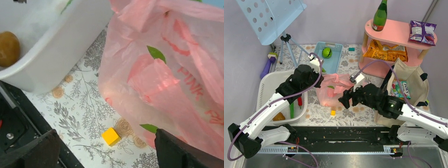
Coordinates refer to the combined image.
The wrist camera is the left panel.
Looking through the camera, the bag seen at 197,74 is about 23.3 centimetres away.
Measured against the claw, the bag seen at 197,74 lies right.
